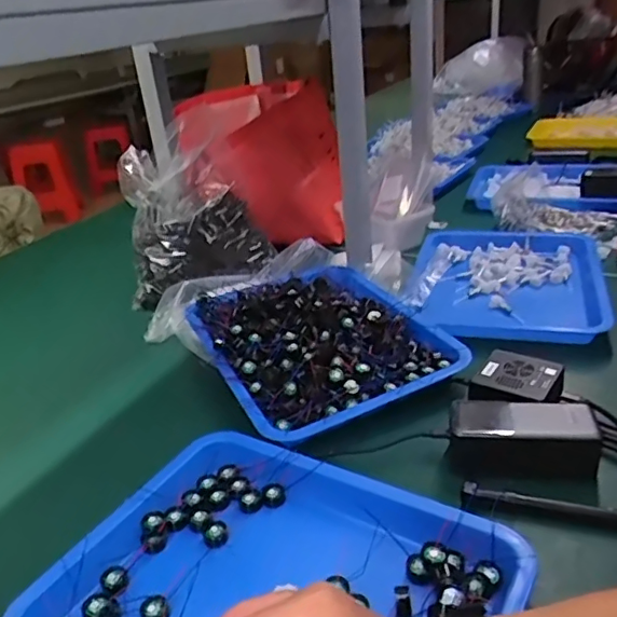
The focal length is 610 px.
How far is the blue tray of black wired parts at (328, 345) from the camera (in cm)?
75.8
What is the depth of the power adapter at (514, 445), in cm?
57.0
